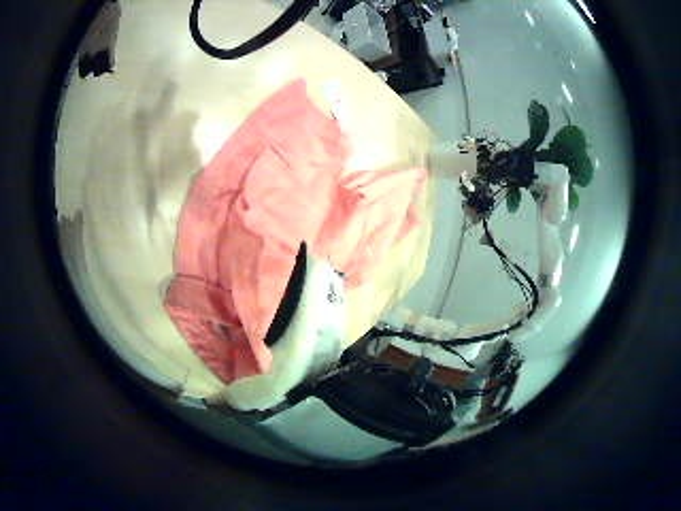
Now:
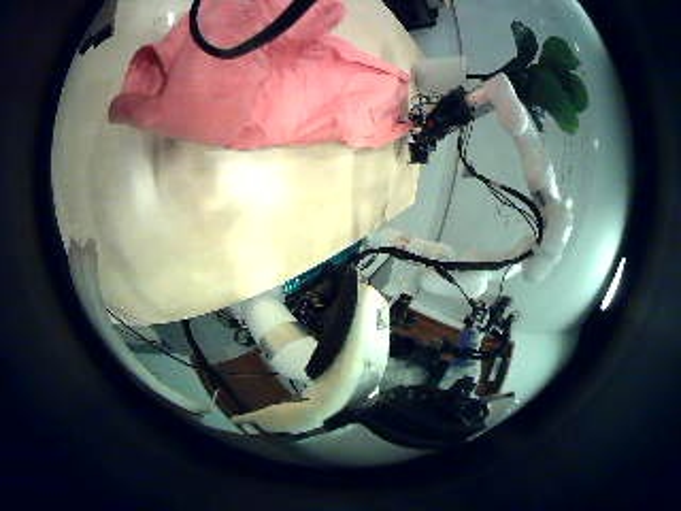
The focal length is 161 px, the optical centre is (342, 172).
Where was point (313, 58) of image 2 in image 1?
[350, 223]
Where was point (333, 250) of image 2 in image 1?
[355, 337]
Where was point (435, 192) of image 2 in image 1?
[444, 252]
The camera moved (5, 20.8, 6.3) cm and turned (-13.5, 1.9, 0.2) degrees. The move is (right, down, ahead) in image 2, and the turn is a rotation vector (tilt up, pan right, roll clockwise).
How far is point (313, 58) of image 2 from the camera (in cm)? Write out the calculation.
Same point in image 1: (350, 223)
Lens distortion: too large to triangulate
Estimated depth ≈ 22.5 cm
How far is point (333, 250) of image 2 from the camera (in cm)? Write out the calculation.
Same point in image 1: (355, 337)
Lens distortion: too large to triangulate
Estimated depth ≈ 38.7 cm
